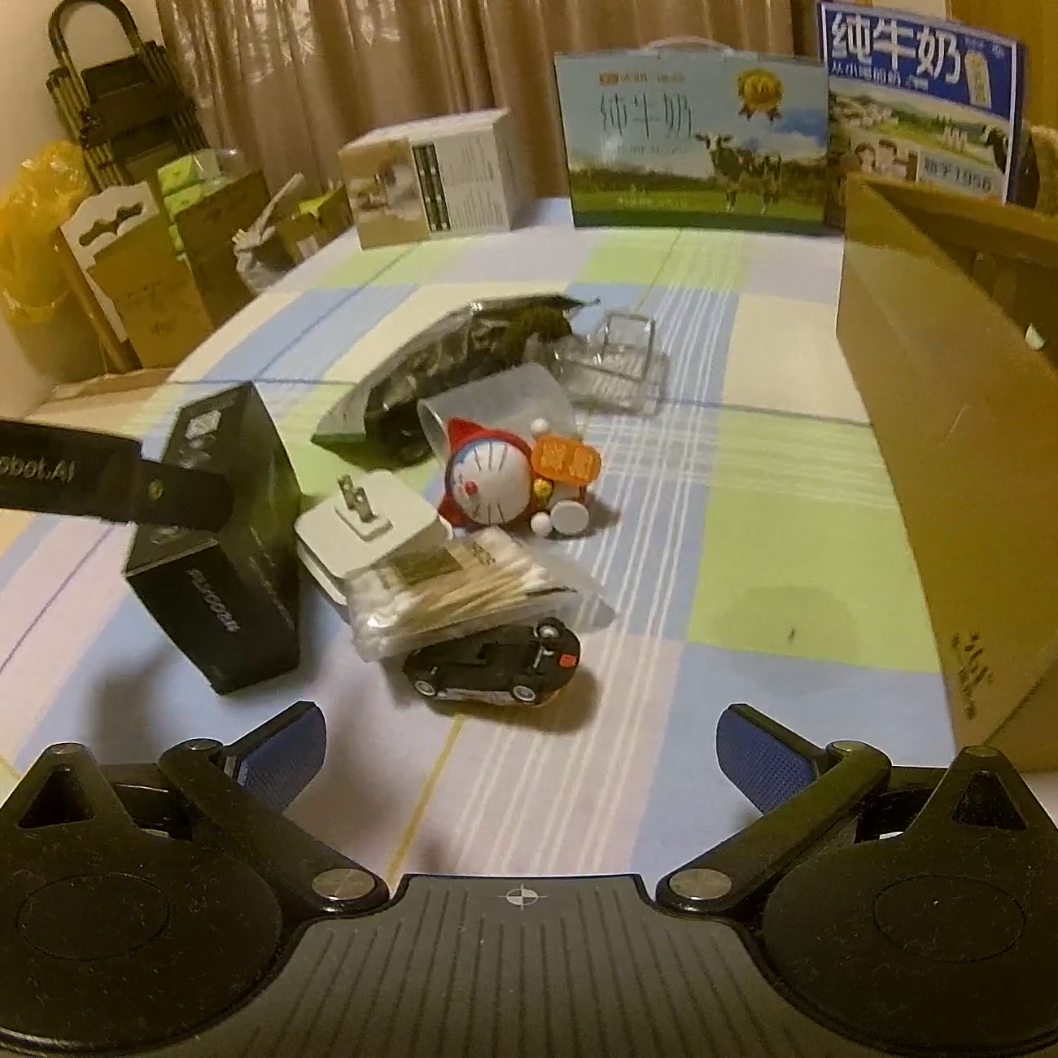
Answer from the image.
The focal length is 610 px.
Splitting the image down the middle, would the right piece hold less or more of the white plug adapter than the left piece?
less
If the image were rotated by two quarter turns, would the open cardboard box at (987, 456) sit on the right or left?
left
